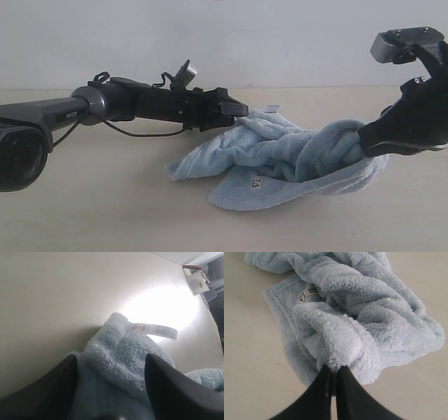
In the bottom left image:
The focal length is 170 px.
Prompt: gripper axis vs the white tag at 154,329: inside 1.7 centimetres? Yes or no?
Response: No

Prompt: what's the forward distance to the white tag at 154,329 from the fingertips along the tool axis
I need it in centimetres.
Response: About 5.2 centimetres, forward only.

